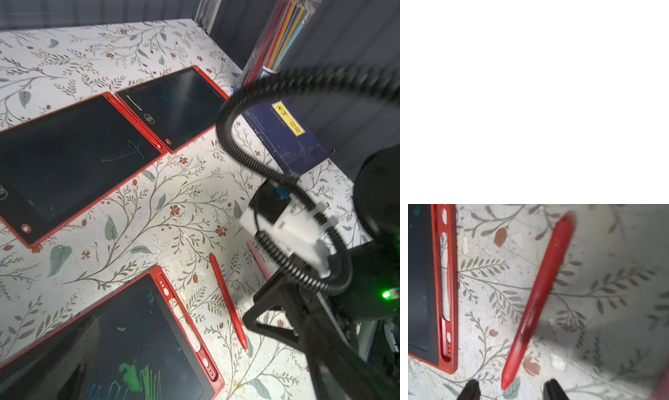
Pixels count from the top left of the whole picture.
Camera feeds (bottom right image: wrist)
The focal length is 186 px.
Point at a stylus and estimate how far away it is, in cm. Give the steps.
Position in the image: (539, 297)
Endpoints: (504, 390), (570, 214)
Size in pixels = sqrt((570 - 504)^2 + (390 - 214)^2) = 188 px
Physical size ≈ 11.4 cm
Depth = focal length * physical size / size in pixels = 186 * 11.4 / 188 = 11.3 cm
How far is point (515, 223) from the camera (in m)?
0.103
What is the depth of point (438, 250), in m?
0.126
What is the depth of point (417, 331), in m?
0.152
